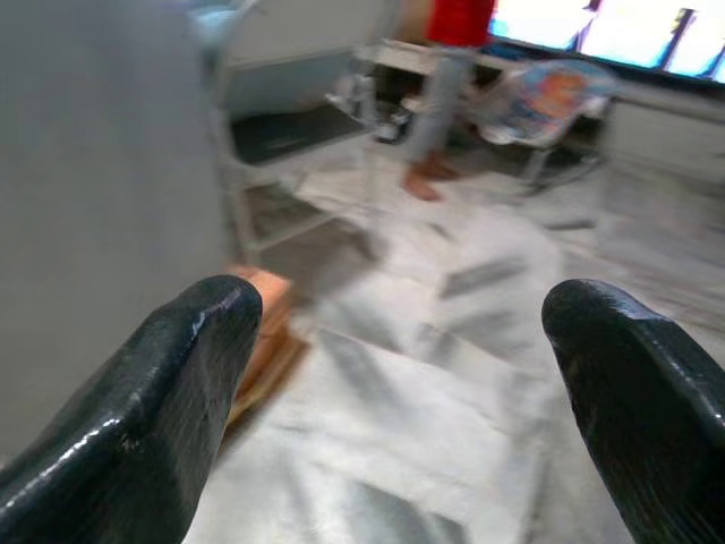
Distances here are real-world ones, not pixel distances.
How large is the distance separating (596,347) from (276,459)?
87.1 centimetres

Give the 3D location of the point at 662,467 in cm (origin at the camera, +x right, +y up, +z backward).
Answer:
(4.3, -2.9, -6.6)

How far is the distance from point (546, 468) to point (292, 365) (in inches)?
21.72

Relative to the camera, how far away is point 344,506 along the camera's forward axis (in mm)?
809

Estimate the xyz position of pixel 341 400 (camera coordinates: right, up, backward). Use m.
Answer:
(-0.046, -0.279, -0.956)

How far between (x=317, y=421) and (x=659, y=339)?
2.987ft

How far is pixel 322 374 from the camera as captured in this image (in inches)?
39.48

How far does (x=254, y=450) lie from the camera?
863 millimetres

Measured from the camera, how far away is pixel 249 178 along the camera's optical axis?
0.917 meters

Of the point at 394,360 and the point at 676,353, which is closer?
the point at 676,353

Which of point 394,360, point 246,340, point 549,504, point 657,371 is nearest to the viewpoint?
point 657,371

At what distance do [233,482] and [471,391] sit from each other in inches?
20.38

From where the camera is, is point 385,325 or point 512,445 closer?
point 512,445

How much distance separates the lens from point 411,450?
0.892 meters

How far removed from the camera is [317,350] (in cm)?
105.0

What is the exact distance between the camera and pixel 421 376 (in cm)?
102.2

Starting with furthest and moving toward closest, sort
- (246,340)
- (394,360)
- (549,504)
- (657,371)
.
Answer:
1. (394,360)
2. (549,504)
3. (246,340)
4. (657,371)

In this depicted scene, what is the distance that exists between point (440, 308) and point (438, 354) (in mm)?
152

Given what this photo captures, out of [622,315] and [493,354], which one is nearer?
[622,315]

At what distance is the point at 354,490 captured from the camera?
0.830m

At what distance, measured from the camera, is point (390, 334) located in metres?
1.107

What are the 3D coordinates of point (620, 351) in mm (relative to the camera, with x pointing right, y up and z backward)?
(42, -14, -75)

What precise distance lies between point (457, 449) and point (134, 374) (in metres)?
0.932
